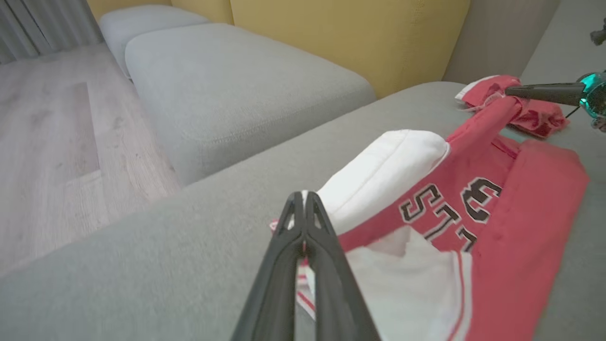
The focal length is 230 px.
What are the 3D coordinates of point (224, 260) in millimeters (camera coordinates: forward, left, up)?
(221, 75, -77)

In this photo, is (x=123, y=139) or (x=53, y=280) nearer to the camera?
(x=53, y=280)

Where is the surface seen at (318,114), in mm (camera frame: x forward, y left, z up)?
(559, -37, 159)

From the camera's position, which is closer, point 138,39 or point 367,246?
point 367,246

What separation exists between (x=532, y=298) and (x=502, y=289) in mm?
26

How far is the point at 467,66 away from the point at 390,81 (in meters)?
0.31

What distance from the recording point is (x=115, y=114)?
121.0 cm

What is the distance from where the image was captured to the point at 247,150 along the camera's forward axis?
48.0 cm

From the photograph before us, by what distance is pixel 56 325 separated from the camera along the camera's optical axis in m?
0.18

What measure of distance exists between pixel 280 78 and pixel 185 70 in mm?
286

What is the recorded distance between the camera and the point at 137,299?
19.7 centimetres

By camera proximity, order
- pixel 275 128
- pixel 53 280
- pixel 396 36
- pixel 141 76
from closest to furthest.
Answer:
pixel 53 280 → pixel 275 128 → pixel 396 36 → pixel 141 76

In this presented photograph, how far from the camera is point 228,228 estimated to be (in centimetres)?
25.1

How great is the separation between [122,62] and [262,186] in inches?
59.68

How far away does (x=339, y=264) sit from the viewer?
67 mm

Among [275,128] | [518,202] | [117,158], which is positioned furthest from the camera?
[117,158]

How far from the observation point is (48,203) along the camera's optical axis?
0.76 meters

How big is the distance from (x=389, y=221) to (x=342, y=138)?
0.18m

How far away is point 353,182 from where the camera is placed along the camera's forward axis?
0.14 m

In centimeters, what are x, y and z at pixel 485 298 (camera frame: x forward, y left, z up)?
(18.0, -14.8, -9.5)

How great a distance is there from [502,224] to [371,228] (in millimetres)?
140

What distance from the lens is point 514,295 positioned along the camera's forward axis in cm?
18.2

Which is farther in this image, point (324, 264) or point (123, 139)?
point (123, 139)
